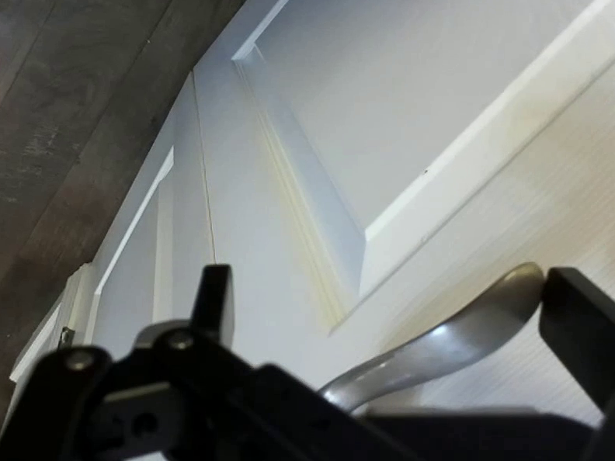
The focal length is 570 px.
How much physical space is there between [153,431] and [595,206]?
20.4 cm

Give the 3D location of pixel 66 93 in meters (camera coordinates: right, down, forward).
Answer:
(-0.435, -0.247, 1.011)

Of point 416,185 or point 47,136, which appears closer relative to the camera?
point 416,185

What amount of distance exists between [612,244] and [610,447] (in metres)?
0.17

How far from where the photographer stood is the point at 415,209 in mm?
335

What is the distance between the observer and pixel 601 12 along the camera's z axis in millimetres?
291

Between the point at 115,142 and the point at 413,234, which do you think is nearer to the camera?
the point at 413,234

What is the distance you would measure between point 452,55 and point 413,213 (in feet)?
0.40

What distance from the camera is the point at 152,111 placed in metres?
1.06

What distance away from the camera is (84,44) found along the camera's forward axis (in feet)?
3.21

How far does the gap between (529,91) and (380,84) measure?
0.526ft

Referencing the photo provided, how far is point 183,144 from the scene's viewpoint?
0.81 m

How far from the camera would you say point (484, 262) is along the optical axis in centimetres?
27.6

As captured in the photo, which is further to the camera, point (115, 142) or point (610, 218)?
point (115, 142)

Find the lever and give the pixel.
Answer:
(467, 334)

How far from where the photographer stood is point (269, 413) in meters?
0.09

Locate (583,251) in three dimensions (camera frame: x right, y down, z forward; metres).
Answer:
(0.112, 0.009, 0.237)

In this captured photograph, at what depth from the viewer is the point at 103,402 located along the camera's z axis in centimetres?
10.0
